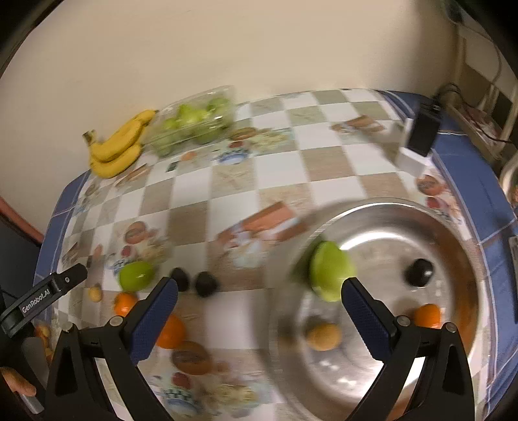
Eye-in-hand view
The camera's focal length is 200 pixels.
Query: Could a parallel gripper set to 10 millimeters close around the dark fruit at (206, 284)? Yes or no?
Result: No
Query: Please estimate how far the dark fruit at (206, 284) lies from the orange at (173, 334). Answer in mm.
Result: Estimated: 63 millimeters.
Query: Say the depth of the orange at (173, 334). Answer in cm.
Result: Roughly 16.1 centimeters from the viewpoint.
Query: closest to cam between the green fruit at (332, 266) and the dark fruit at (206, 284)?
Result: I'd say the green fruit.
